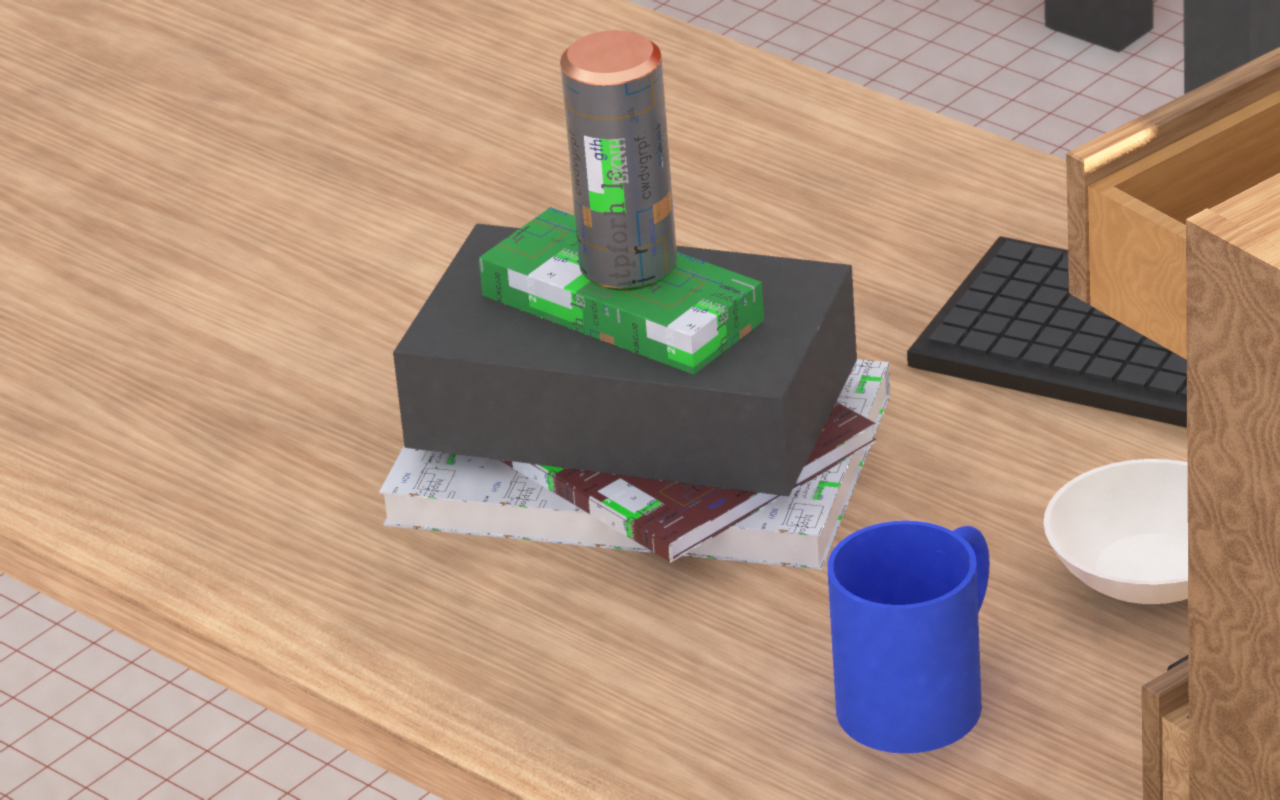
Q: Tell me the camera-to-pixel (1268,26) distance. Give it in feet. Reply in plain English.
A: The depth of pixel (1268,26) is 12.4 feet.
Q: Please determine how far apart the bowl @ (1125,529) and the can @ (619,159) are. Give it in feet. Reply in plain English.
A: Measured in 3D, the distance from the bowl @ (1125,529) to the can @ (619,159) is 1.1 feet.
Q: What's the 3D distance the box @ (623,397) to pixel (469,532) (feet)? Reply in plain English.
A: The estimated distance from pixel (469,532) to the box @ (623,397) is 0.4 feet.
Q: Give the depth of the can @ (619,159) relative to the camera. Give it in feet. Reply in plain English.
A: From the lens, the can @ (619,159) is about 7.8 feet away.
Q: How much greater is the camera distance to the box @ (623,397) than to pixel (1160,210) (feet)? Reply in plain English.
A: The extra depth of the box @ (623,397) over pixel (1160,210) is 1.1 feet.
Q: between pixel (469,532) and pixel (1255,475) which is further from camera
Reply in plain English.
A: From the camera's viewpoint, the farther of pixel (469,532) and pixel (1255,475) is pixel (469,532).
